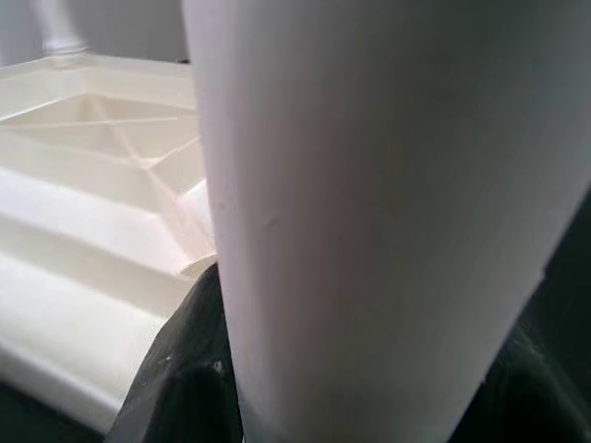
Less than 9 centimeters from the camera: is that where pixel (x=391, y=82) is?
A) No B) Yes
B
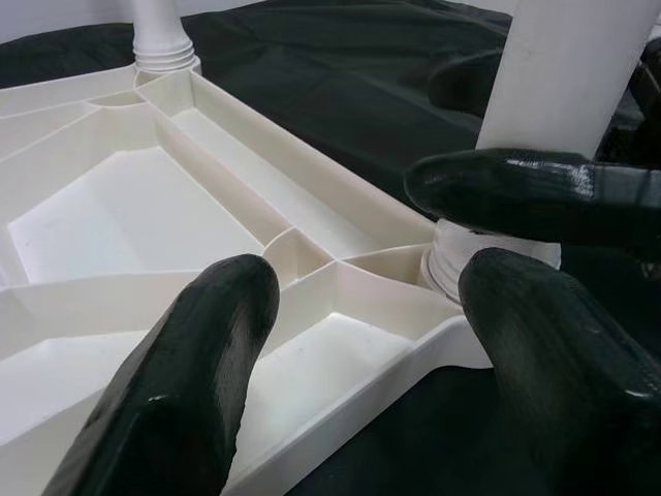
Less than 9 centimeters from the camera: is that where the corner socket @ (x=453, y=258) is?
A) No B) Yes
A
